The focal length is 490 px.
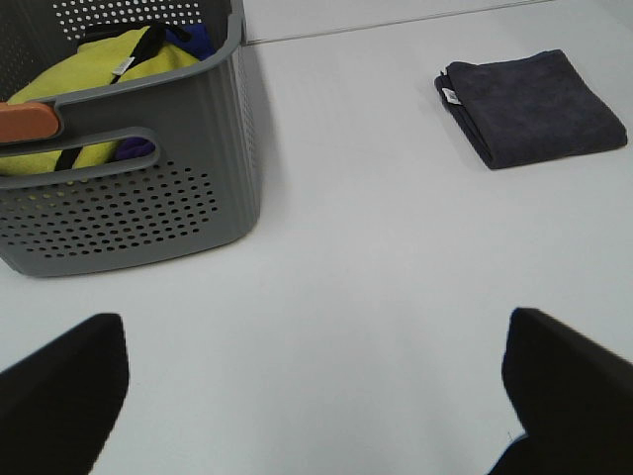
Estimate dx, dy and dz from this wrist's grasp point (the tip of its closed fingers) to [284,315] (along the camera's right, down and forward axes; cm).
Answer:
(-2.4, 4.8, 27.2)

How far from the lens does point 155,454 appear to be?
330 millimetres

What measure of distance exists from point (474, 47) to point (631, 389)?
616 mm

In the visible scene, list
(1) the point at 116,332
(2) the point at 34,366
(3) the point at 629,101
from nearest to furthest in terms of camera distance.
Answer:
1. (2) the point at 34,366
2. (1) the point at 116,332
3. (3) the point at 629,101

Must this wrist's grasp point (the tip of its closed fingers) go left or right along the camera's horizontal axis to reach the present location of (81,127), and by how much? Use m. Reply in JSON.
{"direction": "left", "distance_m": 0.145}

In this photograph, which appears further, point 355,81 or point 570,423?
point 355,81

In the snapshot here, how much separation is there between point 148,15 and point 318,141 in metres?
0.269

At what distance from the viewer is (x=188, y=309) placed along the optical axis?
1.317 ft

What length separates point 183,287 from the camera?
415mm

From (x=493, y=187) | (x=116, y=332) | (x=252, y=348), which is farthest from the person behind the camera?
(x=493, y=187)

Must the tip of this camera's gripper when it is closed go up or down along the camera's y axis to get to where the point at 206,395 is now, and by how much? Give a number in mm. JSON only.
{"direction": "down", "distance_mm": 98}

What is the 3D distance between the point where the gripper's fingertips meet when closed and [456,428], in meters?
0.256

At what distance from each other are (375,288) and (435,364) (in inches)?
3.03

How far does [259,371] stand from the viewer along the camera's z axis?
364 millimetres

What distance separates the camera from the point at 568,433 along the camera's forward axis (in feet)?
0.314

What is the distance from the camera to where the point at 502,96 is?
1.716 ft

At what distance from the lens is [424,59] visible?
2.018 ft

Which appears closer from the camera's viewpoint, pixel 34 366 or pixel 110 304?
pixel 34 366

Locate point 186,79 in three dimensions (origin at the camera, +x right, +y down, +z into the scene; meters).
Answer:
(-0.078, -0.083, 0.299)

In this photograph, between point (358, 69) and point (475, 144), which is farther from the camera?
point (358, 69)

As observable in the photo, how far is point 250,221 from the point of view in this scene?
0.437 m

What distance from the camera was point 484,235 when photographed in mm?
435

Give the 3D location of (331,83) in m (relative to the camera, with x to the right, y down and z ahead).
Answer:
(0.021, -0.160, 0.591)

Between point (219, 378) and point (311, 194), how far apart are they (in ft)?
0.638

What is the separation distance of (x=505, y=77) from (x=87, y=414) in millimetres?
544

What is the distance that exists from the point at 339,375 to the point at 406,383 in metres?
0.049

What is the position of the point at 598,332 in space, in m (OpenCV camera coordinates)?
(0.214, 0.088, 0.372)
